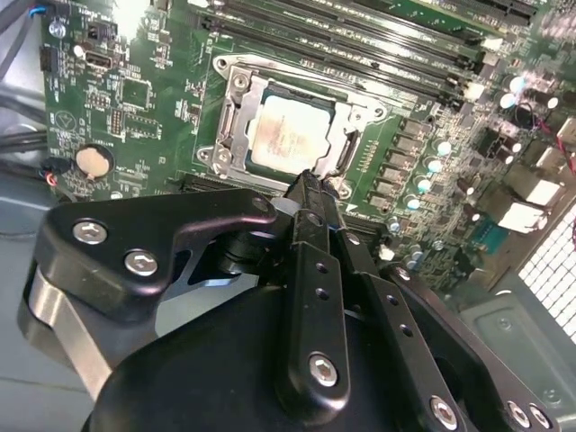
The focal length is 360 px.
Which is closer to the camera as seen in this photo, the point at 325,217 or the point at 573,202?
the point at 325,217

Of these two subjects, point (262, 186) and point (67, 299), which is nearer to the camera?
point (67, 299)

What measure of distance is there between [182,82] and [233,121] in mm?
36

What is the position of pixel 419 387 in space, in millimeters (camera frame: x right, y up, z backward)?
(25, -33, -67)

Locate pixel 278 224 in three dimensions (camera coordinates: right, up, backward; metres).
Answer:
(-0.002, -0.003, -0.116)

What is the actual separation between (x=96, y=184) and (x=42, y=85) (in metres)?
0.067

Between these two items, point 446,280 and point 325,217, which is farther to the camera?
point 446,280

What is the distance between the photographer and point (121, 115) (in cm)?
21.2

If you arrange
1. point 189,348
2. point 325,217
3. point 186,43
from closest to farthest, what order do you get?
1. point 189,348
2. point 325,217
3. point 186,43

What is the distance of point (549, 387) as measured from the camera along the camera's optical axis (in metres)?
0.174

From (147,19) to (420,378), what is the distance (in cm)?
20.4

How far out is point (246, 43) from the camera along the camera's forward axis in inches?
7.51

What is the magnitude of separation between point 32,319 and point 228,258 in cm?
4.9

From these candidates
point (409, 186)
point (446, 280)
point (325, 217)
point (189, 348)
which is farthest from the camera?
point (446, 280)

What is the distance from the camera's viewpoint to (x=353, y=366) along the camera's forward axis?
0.075 metres

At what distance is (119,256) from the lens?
68 millimetres

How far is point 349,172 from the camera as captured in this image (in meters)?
0.231

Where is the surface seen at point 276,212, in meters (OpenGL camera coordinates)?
(-0.003, 0.000, -0.113)

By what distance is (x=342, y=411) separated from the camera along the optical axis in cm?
6.4

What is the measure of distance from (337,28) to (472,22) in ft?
0.229

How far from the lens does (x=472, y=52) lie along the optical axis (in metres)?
0.190

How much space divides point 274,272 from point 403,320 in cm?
3.8

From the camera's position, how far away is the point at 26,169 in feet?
0.806
